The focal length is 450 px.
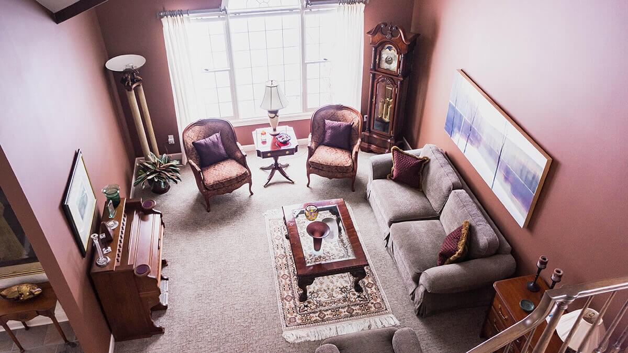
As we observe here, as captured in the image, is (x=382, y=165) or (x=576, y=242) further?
(x=382, y=165)

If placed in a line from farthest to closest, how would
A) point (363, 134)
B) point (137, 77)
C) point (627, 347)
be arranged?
point (363, 134)
point (137, 77)
point (627, 347)

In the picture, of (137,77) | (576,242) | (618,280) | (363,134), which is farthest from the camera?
(363,134)

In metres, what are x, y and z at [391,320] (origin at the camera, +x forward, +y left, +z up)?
(4.50, -0.77, -1.44)

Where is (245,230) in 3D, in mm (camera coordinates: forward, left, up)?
(5633, 864, -680)

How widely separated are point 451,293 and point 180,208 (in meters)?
3.61

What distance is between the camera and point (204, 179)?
5.77 meters

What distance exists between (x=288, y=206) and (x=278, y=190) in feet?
3.36

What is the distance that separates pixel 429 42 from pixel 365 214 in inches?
98.6

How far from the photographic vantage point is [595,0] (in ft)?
10.6

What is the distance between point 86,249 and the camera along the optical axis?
3.90 meters

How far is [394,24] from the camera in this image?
244 inches

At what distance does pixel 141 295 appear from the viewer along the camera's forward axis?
4.11m

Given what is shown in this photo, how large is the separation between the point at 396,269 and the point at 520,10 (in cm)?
291

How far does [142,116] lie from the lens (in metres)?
6.47

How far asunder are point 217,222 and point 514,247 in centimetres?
348

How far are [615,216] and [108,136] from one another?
523 cm

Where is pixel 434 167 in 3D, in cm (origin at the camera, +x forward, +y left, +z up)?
(539, -144, 10)

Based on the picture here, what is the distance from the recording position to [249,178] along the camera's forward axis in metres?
6.04

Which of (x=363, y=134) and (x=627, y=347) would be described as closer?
(x=627, y=347)

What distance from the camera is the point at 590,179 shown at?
3.38 meters

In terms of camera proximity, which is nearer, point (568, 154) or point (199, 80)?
point (568, 154)

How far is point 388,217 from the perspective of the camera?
521 centimetres
